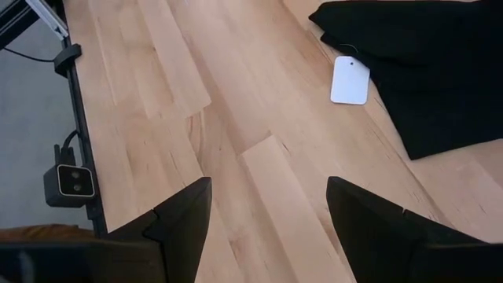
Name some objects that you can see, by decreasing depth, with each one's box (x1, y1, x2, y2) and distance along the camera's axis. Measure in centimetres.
black camera: [44, 131, 95, 208], 31.0 cm
white paper tag: [331, 56, 369, 105], 26.6 cm
black folded cloth: [310, 0, 503, 160], 23.9 cm

